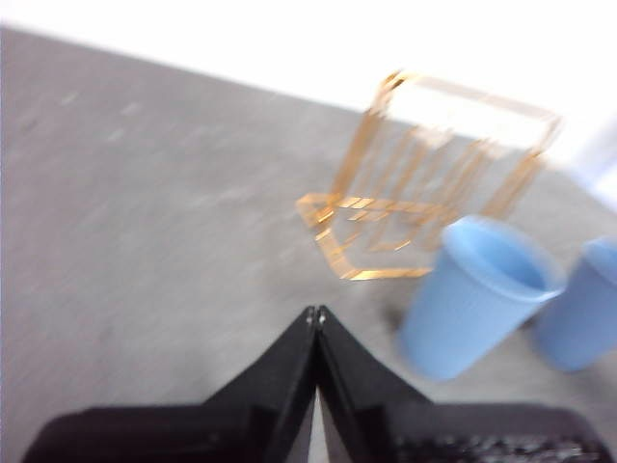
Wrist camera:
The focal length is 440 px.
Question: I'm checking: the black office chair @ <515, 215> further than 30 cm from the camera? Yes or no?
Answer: Not found

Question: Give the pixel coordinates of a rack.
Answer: <424, 184>

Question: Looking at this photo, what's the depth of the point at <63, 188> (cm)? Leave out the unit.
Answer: 35.5

